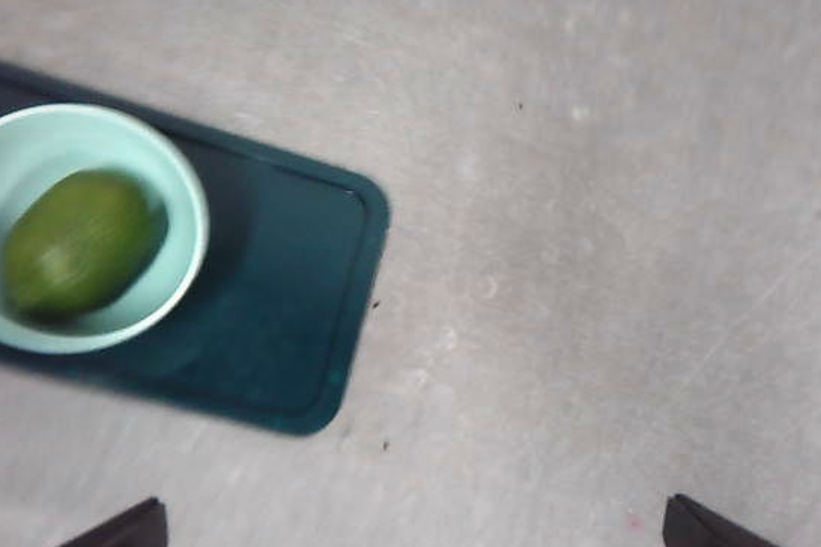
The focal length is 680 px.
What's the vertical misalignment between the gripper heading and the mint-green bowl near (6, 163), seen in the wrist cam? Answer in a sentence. Shift 3.9cm up to line up.
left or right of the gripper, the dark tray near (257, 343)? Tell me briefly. My answer: left.
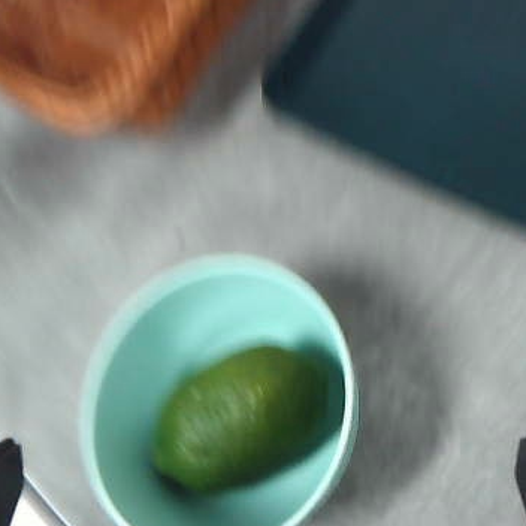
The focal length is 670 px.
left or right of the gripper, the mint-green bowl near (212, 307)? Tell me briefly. My answer: left.
